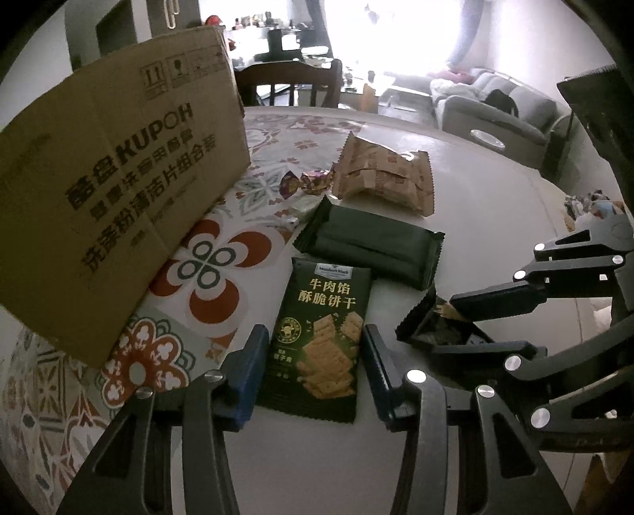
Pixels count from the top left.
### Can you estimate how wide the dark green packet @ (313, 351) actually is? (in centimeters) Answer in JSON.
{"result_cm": 4.3}

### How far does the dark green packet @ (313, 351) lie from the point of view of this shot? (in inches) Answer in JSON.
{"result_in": 4.4}

